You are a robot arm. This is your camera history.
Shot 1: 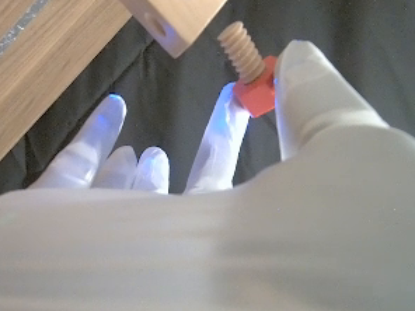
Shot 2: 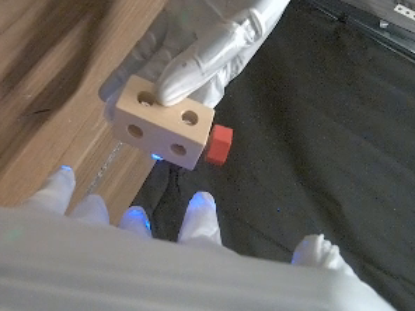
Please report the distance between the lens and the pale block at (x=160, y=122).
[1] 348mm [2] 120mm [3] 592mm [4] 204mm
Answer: [4]
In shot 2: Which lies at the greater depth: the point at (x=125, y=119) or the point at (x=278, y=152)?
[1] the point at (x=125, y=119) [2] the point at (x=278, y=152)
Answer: [2]
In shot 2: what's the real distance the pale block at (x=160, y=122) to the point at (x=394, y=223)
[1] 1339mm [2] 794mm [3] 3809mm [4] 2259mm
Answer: [2]
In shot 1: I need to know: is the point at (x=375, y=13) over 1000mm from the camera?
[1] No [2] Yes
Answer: [1]
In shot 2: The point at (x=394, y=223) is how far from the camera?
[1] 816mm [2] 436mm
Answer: [1]
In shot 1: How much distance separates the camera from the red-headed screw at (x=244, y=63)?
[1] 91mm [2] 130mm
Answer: [2]
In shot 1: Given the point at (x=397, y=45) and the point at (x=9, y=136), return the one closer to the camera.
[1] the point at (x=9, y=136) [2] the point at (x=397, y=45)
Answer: [1]
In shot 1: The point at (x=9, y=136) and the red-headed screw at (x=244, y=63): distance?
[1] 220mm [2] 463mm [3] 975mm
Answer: [2]
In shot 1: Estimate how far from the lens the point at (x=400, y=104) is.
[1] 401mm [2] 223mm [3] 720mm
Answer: [3]
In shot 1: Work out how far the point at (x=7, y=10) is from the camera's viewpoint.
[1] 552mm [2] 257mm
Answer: [2]
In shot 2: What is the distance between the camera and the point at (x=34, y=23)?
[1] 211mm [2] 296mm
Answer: [1]
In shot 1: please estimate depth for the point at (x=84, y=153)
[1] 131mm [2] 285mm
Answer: [1]
